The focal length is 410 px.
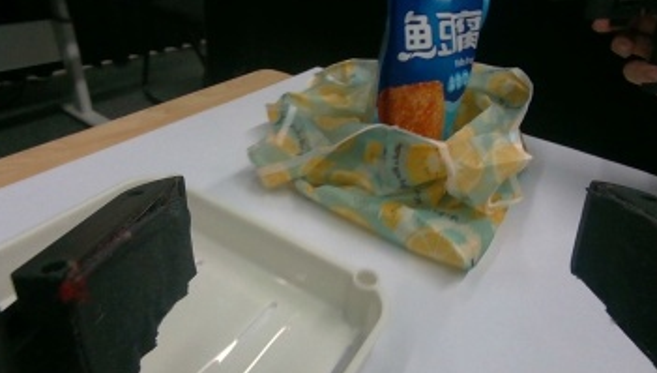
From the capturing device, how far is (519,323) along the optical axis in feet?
0.899

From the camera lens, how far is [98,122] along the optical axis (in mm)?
1650

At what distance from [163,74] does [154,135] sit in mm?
1981

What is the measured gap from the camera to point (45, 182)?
350mm

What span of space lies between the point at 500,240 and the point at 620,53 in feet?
0.772

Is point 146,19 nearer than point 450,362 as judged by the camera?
No

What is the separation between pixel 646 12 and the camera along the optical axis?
0.302m

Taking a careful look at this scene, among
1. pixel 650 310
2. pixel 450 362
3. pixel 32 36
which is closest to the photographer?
pixel 650 310

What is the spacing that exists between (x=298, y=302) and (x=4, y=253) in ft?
0.561

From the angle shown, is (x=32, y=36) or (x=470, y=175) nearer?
(x=470, y=175)

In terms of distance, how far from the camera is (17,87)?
1.844 meters

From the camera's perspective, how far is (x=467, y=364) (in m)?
0.244

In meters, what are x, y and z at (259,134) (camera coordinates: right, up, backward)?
(-0.078, 0.059, -0.461)

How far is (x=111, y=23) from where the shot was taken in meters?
2.152

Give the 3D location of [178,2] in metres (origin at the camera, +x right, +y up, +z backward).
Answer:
(-0.629, 0.773, -1.721)

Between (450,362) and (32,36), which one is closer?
(450,362)

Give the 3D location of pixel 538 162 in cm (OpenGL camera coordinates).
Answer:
(25.1, 2.9, -47.6)

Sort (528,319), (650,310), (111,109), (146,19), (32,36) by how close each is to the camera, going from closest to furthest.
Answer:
(650,310) < (528,319) < (32,36) < (111,109) < (146,19)

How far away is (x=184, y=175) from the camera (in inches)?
15.04

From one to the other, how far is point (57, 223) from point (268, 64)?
1.381m

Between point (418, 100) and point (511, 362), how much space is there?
0.213 m

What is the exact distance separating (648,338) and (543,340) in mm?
221

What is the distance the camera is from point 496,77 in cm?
42.5
